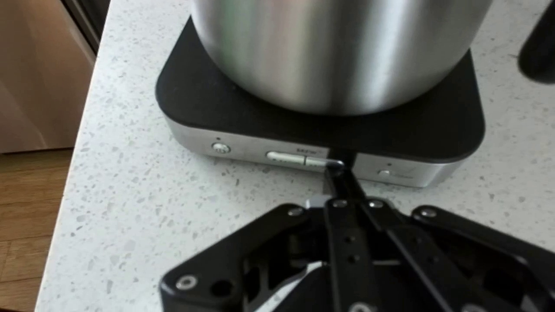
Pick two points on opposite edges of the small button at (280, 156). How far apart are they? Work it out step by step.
True span ≈ 2.0 cm
Edge pixels: (266, 155), (304, 160)
Span in pixels = √((304 − 266)² + (160 − 155)²) = 38 px
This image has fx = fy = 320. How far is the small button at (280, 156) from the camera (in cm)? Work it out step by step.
Depth = focal length × true span ÷ span in pixels = 320 × 2.0 ÷ 38 = 16.8 cm
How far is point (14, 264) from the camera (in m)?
1.022
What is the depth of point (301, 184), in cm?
18.2
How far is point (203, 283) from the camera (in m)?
0.085
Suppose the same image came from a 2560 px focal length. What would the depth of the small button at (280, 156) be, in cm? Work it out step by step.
Depth = focal length × true span ÷ span in pixels = 2560 × 2.0 ÷ 38 = 134.7 cm
